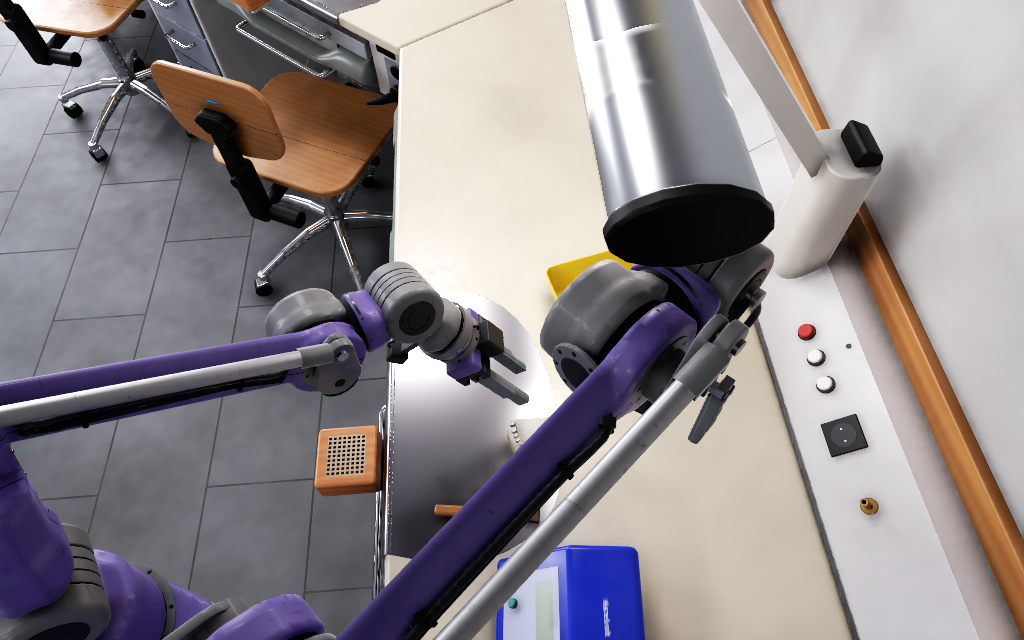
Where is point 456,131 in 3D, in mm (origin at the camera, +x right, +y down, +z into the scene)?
(-111, -377, 1382)

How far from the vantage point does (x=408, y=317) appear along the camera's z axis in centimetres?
71.3

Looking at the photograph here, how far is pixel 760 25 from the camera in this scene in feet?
4.522

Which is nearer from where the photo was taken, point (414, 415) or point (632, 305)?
point (632, 305)

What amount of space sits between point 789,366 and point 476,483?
50.4 cm

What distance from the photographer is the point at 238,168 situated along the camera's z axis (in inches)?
67.16

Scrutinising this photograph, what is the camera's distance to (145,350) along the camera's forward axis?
2.151 meters

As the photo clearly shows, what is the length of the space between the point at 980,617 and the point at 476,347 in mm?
659

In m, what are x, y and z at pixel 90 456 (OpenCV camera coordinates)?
(-1.198, 0.388, 1.962)

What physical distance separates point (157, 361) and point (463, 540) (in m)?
0.335

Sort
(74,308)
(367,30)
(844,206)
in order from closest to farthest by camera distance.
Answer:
(844,206)
(367,30)
(74,308)

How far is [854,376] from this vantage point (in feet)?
3.226

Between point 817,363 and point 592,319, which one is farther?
point 817,363

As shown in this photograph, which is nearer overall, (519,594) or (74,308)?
(519,594)

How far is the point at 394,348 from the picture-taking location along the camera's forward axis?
83.1 centimetres

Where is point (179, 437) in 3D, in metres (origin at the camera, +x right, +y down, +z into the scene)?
(-0.957, 0.338, 1.987)

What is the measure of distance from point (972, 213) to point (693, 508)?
1.674 feet

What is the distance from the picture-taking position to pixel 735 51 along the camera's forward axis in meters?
0.789

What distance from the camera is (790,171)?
1.185m

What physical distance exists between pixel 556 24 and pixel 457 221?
2.020ft

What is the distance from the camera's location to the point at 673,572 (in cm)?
91.1

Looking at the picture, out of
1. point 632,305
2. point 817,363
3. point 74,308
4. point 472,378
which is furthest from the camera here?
point 74,308

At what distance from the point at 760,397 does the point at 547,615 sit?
47.1 cm
